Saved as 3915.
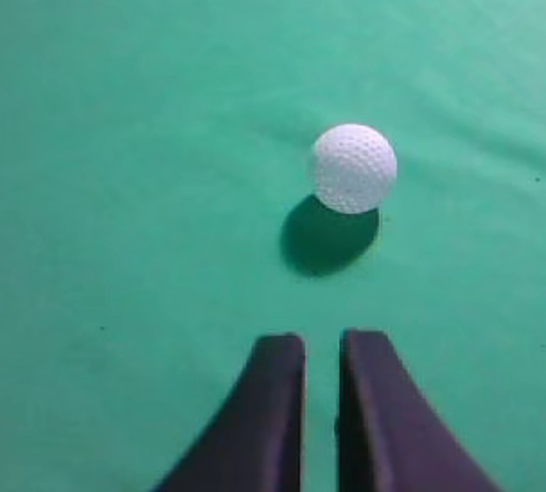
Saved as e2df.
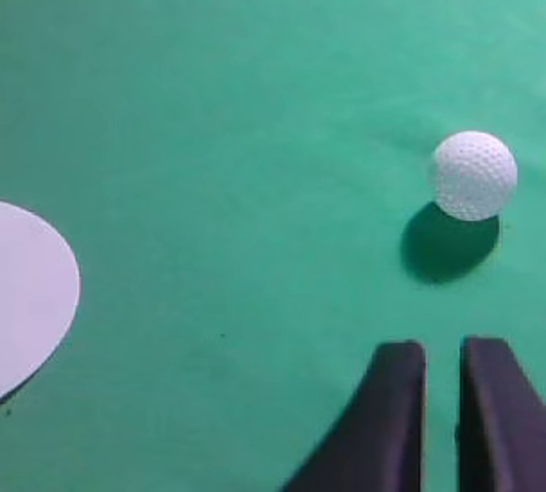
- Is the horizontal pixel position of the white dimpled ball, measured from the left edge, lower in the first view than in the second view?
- Yes.
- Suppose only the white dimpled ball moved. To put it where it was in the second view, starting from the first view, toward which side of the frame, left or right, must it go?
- Right.
